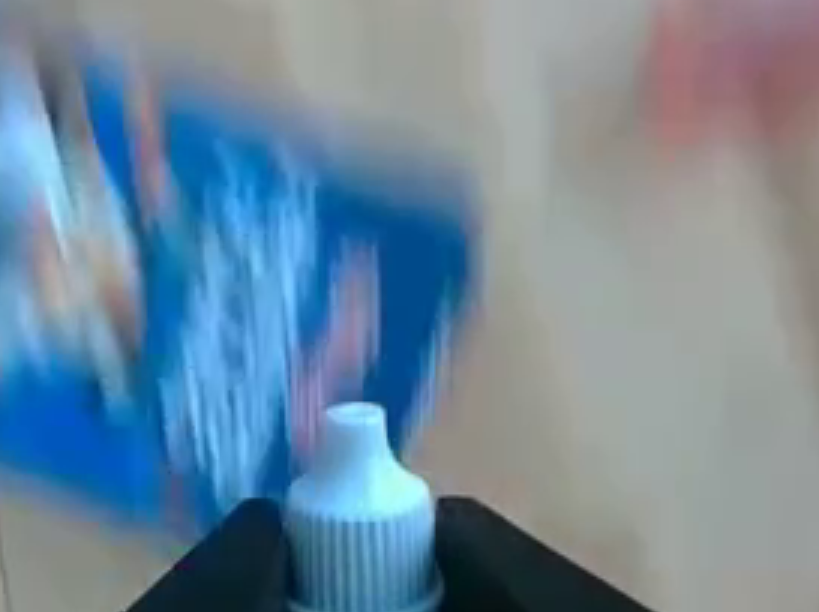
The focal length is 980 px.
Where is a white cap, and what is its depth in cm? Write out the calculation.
Location: (361, 511)
Opposite edges: (293, 544), (433, 539)
Apparent size = sqrt((433 - 293)^2 + (544 - 539)^2) = 140 px
Real size: about 1.4 cm
Distance = focal length * real size / apparent size = 980 * 1.4 / 140 = 9.8 cm
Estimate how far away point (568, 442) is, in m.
0.196
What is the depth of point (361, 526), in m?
0.092
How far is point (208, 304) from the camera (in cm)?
16.9
